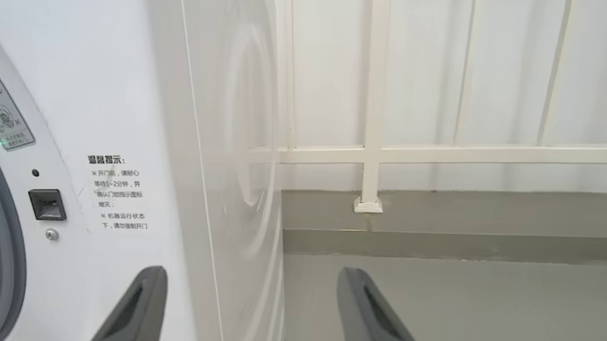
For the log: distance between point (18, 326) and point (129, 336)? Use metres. 0.305 m.
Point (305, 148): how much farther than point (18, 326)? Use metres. 0.764 m.
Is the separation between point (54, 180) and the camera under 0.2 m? No.
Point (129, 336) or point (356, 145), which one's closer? Point (129, 336).
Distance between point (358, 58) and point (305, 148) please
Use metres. 0.238 m.
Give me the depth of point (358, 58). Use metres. 1.042 m.
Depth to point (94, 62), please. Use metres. 0.205 m.
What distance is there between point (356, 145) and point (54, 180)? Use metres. 0.870 m.
